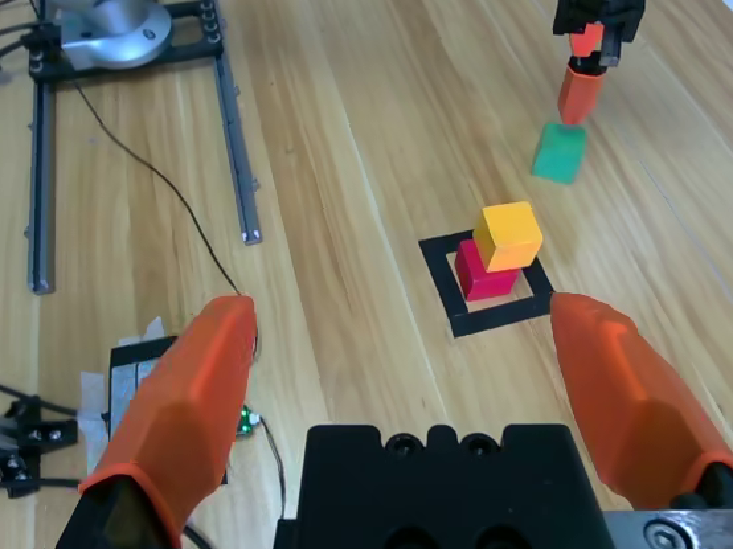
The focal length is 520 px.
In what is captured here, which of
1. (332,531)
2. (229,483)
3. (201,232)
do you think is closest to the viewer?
(332,531)

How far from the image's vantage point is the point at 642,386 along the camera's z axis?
99mm

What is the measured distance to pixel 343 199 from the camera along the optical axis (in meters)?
0.515

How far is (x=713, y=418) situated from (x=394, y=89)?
44.8 centimetres

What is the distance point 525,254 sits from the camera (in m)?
0.408

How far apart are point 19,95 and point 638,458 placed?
693 mm

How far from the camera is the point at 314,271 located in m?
0.476

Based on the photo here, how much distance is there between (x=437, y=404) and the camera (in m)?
0.417

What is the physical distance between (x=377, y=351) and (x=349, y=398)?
0.153 feet

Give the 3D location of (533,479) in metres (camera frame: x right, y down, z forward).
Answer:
(0.024, 0.030, 0.073)

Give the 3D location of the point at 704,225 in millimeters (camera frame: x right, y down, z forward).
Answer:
(332, -48, 495)

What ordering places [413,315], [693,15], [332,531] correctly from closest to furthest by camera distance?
[332,531] < [413,315] < [693,15]

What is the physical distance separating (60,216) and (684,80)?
2.277ft

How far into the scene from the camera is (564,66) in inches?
23.72

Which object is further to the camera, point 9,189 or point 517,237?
point 9,189

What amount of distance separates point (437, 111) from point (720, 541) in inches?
21.45

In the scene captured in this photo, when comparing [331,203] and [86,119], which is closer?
[331,203]

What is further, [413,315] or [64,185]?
[64,185]

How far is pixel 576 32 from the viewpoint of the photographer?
16.65 inches

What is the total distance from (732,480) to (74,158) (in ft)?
1.980

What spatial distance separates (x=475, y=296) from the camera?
1.486 feet

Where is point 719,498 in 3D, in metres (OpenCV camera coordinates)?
(0.057, 0.036, 0.081)

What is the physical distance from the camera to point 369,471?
0.076 meters
